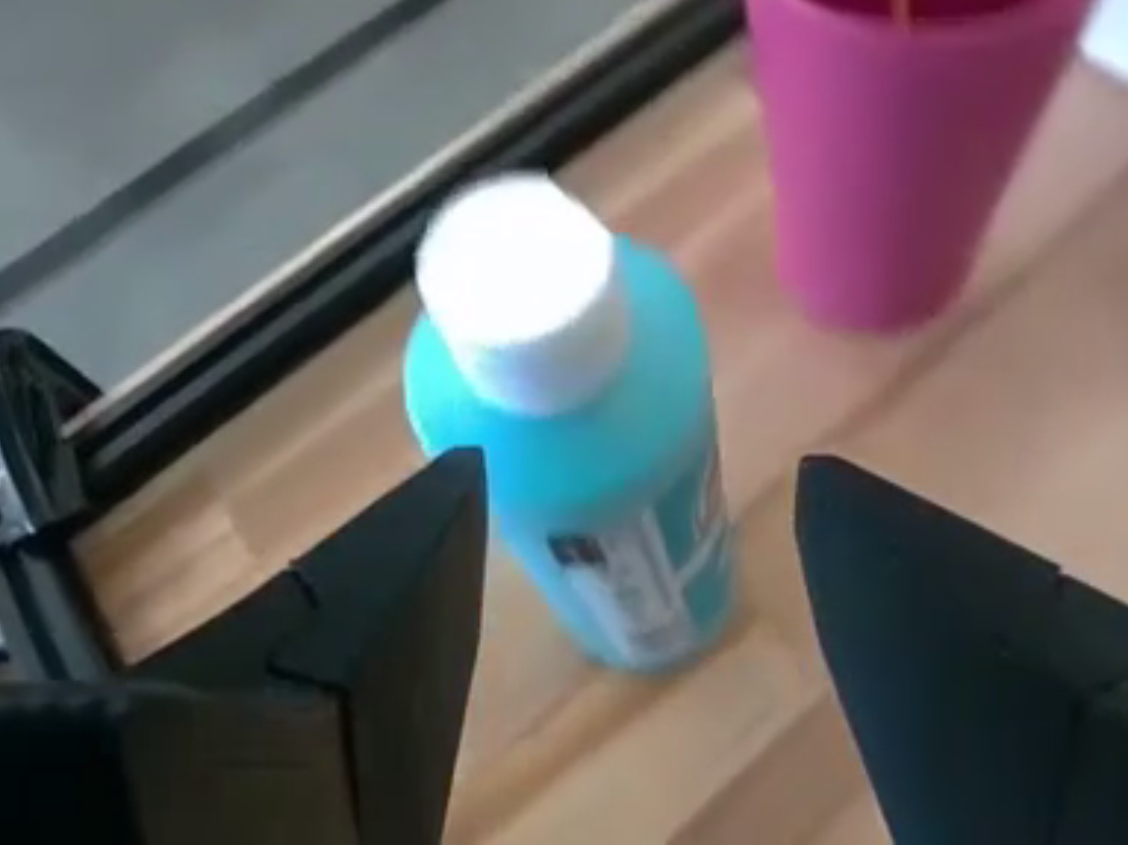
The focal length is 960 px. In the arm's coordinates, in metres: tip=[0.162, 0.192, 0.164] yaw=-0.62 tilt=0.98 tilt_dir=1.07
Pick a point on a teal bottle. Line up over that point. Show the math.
Teal bottle: pixel (572, 448)
Where the gripper would land: (715, 769)
Error right in the picture ≈ -0.013 m
Error up in the picture ≈ 0.019 m
Picture right, in the arm's axes = (cos(yaw), sin(yaw)) = (cos(-0.62), sin(-0.62)) = (0.814, -0.581)
Picture up, in the arm's axes = (-sin(yaw), cos(yaw)) = (0.581, 0.814)
Move = error right * picture right + error up * picture up = -0.013 * (0.814, -0.581) + 0.019 * (0.581, 0.814) = (0.000, 0.023) m
New position = tip + move = (0.162, 0.192) + (0.000, 0.023) = (0.162, 0.215) m
Length of the move = sqrt(0.000^2 + 0.023^2) = 0.023 m
Lined up before moving (within 0.02 m)? 0.023 >= 0.02, so no
